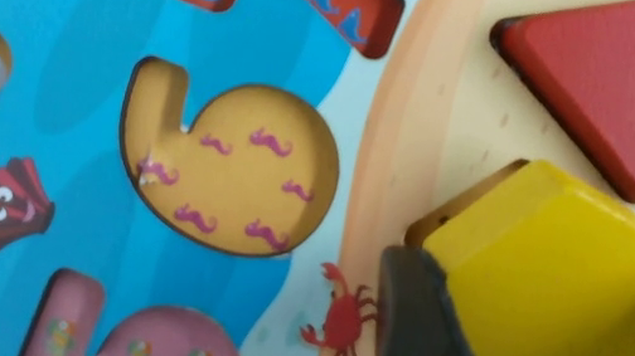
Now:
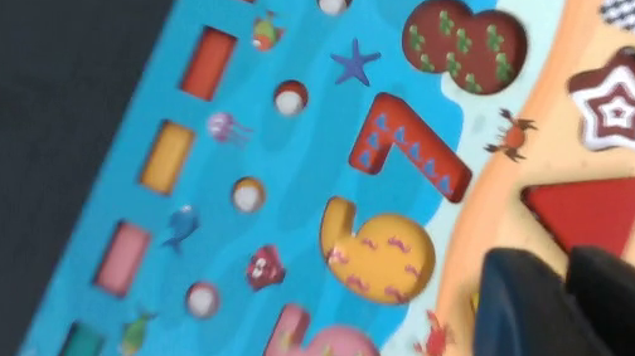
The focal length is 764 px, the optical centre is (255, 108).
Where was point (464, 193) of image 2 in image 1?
[389, 39]
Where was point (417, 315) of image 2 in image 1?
[307, 273]
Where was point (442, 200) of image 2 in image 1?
[350, 55]
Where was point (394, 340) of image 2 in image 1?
[266, 323]
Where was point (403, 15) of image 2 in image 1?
out of view
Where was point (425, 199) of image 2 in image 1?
[317, 54]
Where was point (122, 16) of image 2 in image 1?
out of view
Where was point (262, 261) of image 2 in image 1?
[8, 190]
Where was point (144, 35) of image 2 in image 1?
out of view
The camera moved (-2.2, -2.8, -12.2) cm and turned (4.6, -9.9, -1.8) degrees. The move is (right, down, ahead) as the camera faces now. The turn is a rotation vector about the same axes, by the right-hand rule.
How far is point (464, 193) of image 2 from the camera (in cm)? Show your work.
Same point in image 1: (389, 39)
Lens distortion: small
Corrected for the turn = (389, 39) rotated by (-4.6, 9.9, 1.8) degrees = (531, 105)
Parallax in y = 105 - 193 = -88 px
Pixels from centre = 105 - 108 = -3 px
Depth = (focal length · move down - pixels from centre · move ahead) / parallax = (764 · (-2.8) - (-3) · (-12.2)) / (-88) = (-2139.2 - 36.6) / (-88) = -2175.8 / (-88) = 24.7 cm
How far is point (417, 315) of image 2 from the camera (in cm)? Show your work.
Same point in image 1: (307, 273)
Lens distortion: small
Corrected for the turn = (307, 273) rotated by (-4.6, 9.9, 1.8) degrees = (439, 348)
Parallax in y = 348 - 315 = 33 px
Pixels from centre = 348 - 108 = 240 px
Depth = (focal length · move down - pixels from centre · move ahead) / parallax = (764 · (-2.8) - 240 · (-12.2)) / 33 = (-2139.2 - (-2928)) / 33 = 788.8 / 33 = 23.9 cm
